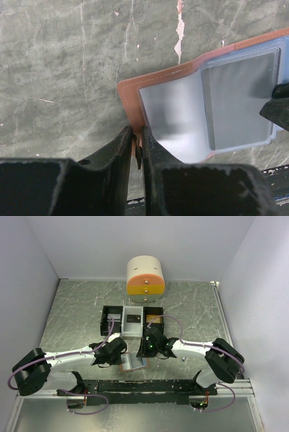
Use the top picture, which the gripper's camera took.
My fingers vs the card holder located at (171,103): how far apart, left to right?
2.1 centimetres to the right
